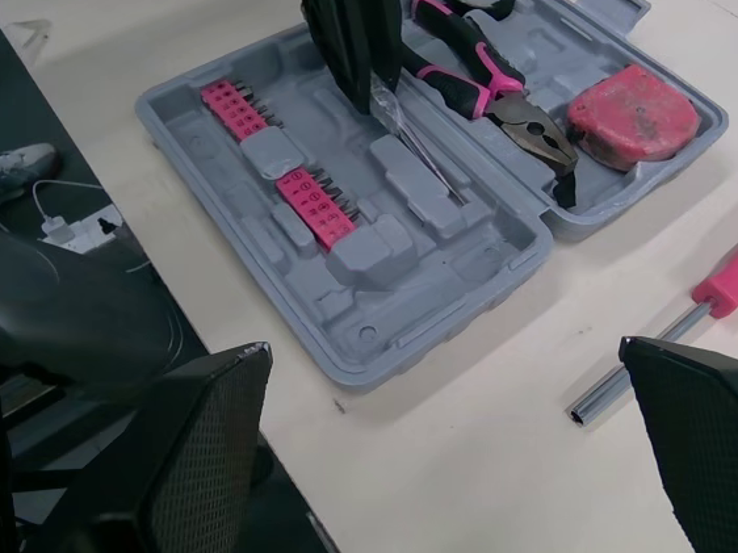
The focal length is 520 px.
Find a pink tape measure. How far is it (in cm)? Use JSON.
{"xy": [630, 112], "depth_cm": 26.7}
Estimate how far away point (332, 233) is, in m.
0.237
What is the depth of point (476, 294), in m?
0.221
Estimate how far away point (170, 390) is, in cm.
7.3
